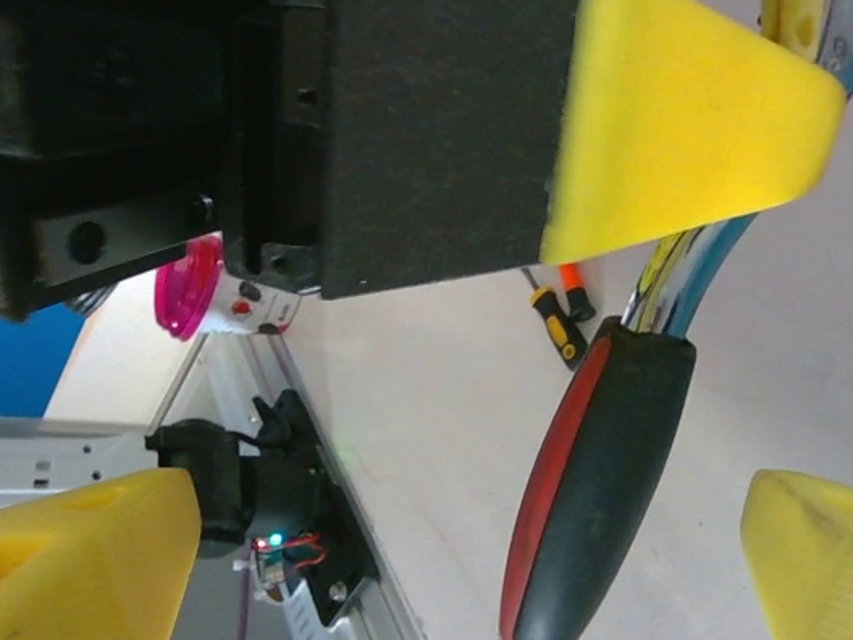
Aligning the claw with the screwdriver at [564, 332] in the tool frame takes 56mm to the right and 125mm down.
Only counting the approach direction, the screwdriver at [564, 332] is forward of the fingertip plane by 249mm.
